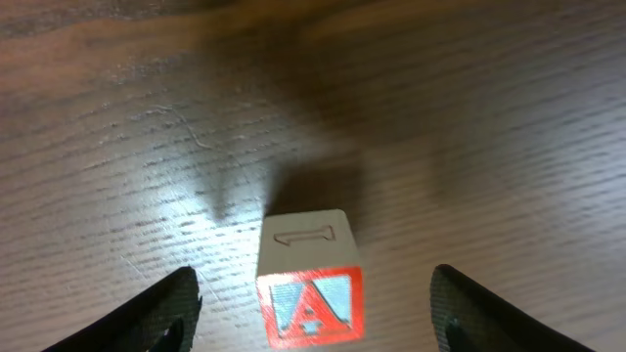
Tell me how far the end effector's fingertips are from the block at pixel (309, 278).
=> 1.2 cm
